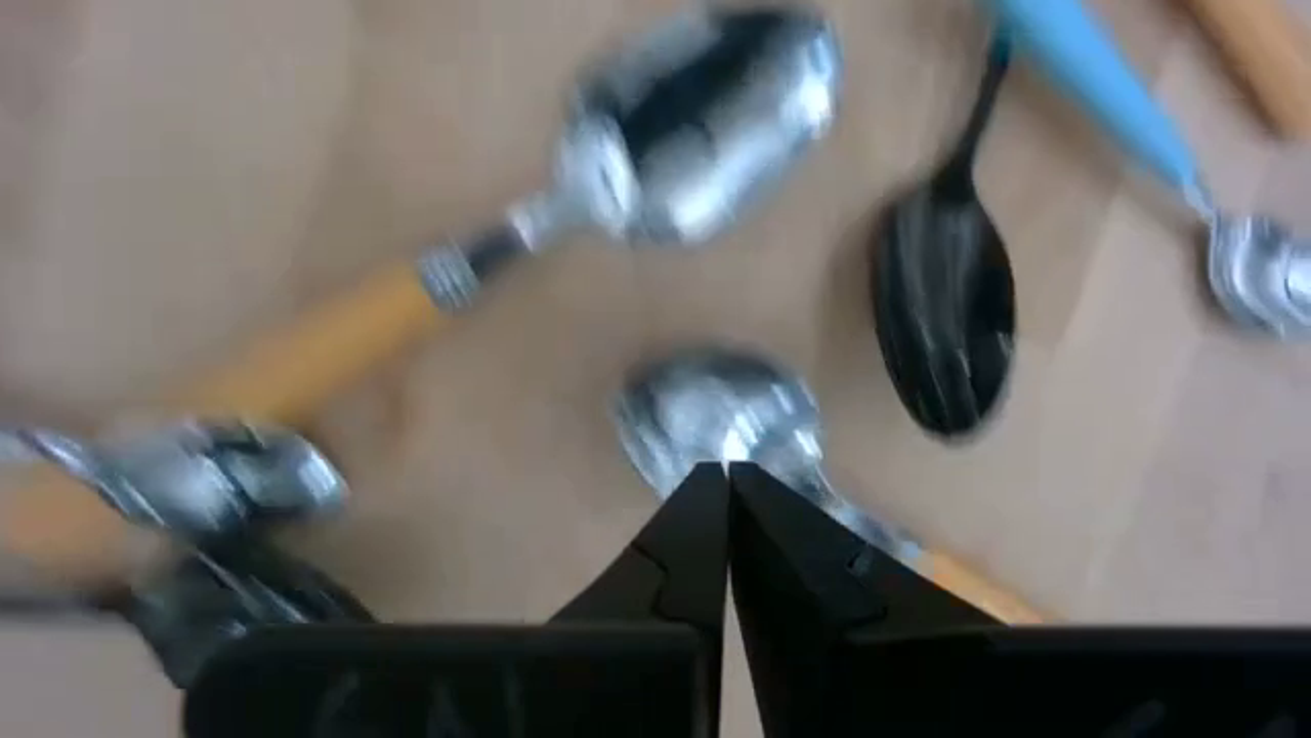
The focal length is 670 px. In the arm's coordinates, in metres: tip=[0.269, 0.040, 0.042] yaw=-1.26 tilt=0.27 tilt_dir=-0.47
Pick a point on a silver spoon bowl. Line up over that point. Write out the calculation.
Silver spoon bowl: at (705, 419)
Spot straight below the gripper: (682, 436)
Gap right in the image: about 0.005 m
Gap up in the image: about 0.004 m
Image right, in the arm's axes = (cos(yaw), sin(yaw)) = (cos(-1.26), sin(-1.26)) = (0.306, -0.952)
Image up, in the arm's axes = (-sin(yaw), cos(yaw)) = (0.952, 0.306)
Move = gap right * image right + gap up * image up = 0.005 * (0.306, -0.952) + 0.004 * (0.952, 0.306) = (0.005, -0.004) m
Target = tip + move = (0.269, 0.040) + (0.005, -0.004) = (0.274, 0.036) m
Length of the move = sqrt(0.005^2 + (-0.004)^2) = 0.006 m
Lined up before moving (within 0.02 m)? 0.006 < 0.02, so yes
